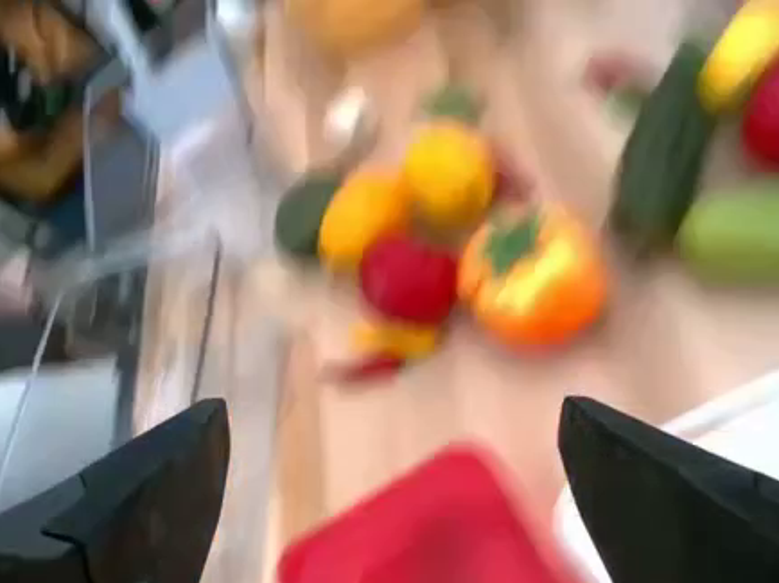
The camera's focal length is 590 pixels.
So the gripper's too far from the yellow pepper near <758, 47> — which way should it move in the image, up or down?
Up
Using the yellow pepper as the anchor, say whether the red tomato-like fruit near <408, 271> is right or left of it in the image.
Left
